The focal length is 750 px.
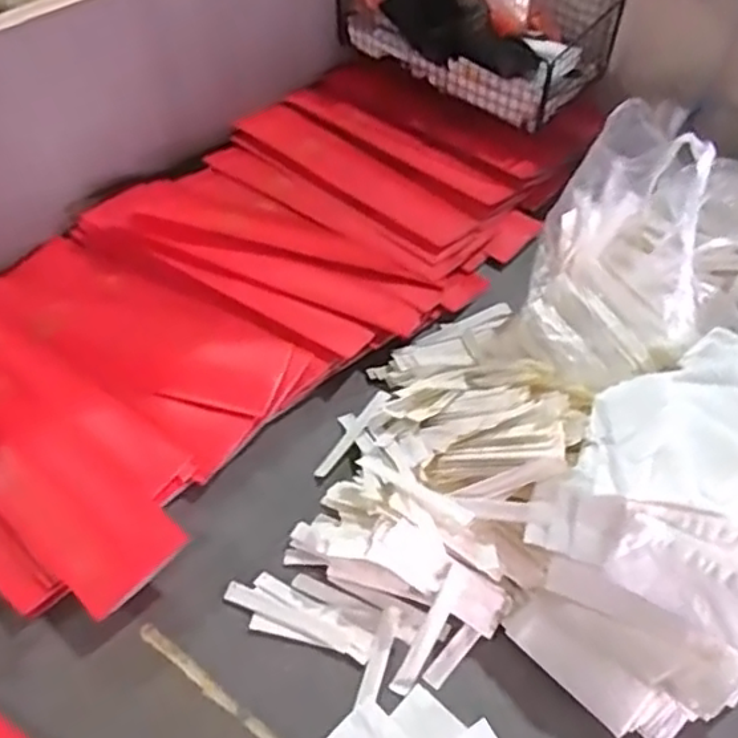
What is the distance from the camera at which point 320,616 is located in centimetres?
49.8

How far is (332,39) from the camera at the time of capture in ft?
2.914

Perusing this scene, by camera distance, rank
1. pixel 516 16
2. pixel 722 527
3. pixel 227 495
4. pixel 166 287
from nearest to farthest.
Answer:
pixel 722 527 < pixel 227 495 < pixel 166 287 < pixel 516 16

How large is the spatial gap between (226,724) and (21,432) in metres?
0.259

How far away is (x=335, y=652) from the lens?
48.3 centimetres

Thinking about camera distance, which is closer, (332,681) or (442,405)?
(332,681)

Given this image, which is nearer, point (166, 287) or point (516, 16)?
point (166, 287)

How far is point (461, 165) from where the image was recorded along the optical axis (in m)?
0.779

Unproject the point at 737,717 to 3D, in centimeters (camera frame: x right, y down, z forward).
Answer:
(24.4, 23.1, 46.9)

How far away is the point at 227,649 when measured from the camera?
0.485 m

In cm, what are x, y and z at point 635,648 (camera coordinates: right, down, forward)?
(17.0, 17.8, 45.7)

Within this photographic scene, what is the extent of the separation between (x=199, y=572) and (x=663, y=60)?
69.3 cm

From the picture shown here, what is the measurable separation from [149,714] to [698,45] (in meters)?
0.768

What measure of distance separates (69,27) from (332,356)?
0.338 metres

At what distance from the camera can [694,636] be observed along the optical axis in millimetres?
431

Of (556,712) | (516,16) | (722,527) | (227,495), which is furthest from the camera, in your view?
(516,16)

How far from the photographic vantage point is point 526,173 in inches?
31.11

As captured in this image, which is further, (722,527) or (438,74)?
(438,74)

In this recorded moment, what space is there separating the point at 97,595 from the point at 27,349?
0.218 meters

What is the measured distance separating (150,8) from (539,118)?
38.2 centimetres

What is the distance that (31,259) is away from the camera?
682 millimetres

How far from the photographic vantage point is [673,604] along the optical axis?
427 millimetres

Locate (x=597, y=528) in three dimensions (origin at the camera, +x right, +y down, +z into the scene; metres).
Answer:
(0.142, 0.099, 0.452)
